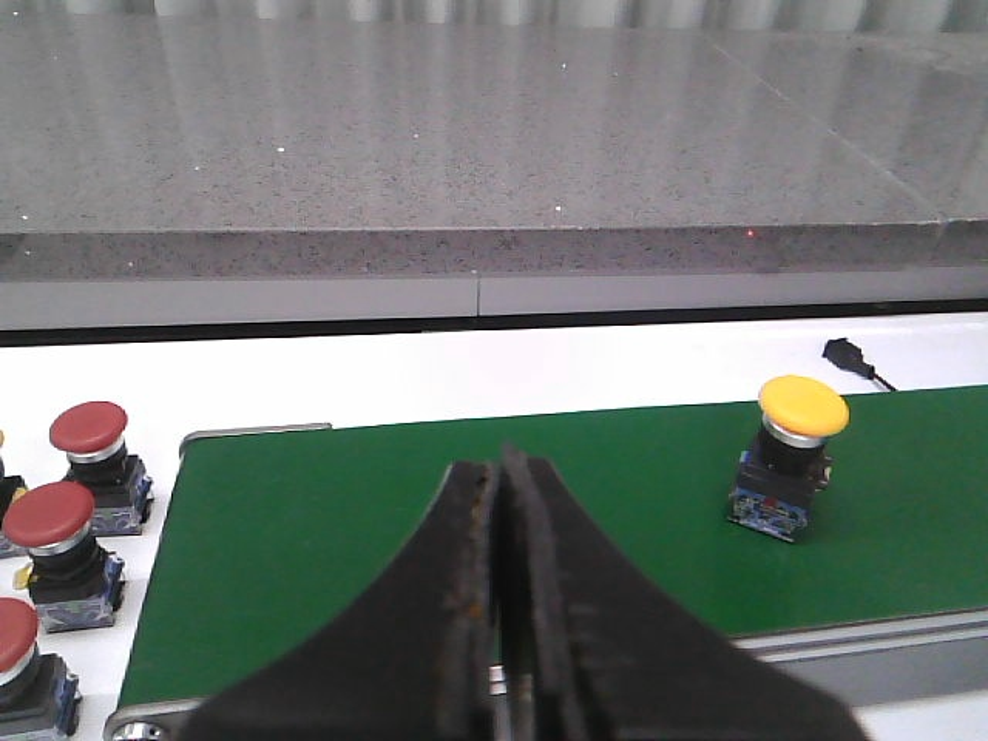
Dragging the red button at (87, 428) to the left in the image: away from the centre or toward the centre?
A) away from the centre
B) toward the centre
A
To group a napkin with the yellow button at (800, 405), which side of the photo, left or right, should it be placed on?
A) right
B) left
A
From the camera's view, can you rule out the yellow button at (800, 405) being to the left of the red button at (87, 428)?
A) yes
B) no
A
